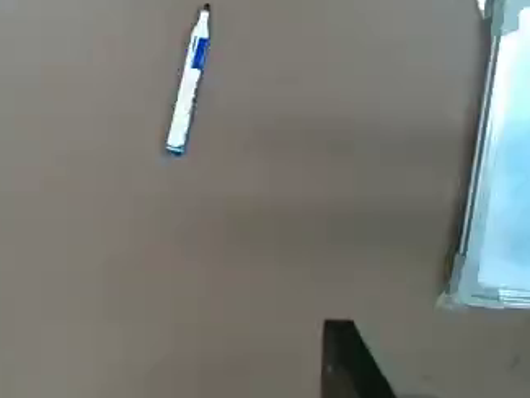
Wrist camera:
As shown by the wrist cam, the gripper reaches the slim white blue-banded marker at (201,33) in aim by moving up.
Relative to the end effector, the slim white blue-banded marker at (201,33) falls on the right.
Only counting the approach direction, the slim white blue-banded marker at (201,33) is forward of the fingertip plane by 16.2 inches.
